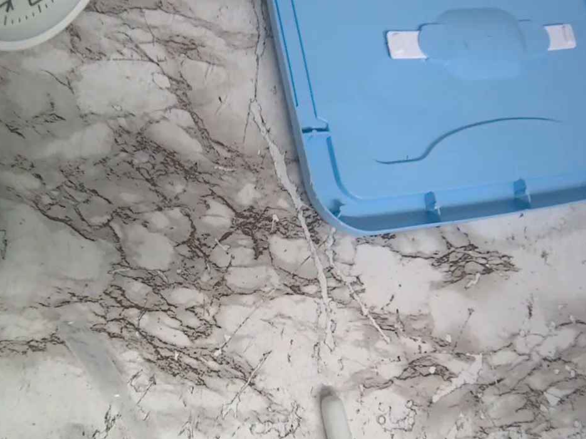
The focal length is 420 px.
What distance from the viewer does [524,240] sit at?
0.34 meters

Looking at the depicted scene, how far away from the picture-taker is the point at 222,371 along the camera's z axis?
23.3 centimetres

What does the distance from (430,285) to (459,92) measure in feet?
0.44

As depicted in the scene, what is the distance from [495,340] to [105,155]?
28.0 cm

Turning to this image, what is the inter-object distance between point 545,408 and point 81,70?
368 mm

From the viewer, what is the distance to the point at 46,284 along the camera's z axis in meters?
0.21

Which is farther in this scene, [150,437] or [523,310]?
[523,310]

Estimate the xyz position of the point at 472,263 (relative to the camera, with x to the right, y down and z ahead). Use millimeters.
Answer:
(120, 32, 318)

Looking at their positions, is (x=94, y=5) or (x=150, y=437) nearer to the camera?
(x=150, y=437)

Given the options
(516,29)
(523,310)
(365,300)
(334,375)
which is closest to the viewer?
(334,375)

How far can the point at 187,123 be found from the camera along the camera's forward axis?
0.27 meters

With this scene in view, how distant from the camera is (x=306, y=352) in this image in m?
0.26

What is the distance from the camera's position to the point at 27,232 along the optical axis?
8.34 inches

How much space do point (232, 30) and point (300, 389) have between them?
0.722 feet

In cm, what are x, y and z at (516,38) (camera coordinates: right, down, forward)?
(16.0, -12.2, 37.4)

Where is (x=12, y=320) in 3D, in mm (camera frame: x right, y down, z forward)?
(-150, 50, 197)

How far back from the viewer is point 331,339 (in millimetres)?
264

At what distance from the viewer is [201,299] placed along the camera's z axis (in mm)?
240

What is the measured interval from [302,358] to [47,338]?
14.8cm

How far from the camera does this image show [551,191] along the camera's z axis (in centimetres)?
35.4

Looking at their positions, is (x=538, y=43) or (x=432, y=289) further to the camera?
(x=538, y=43)

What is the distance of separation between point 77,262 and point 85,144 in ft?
0.22

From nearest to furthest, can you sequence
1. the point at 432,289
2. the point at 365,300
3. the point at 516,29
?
1. the point at 365,300
2. the point at 432,289
3. the point at 516,29
